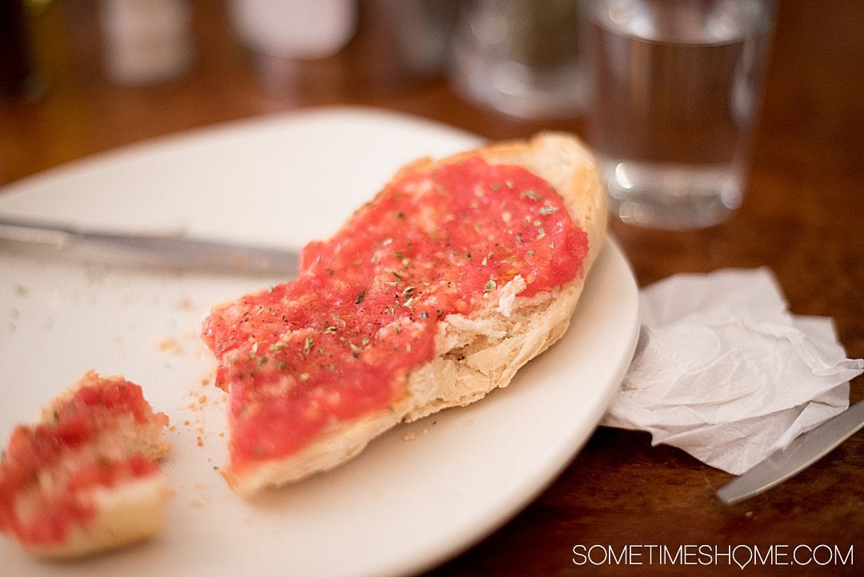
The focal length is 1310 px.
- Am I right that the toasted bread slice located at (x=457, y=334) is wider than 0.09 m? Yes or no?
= no
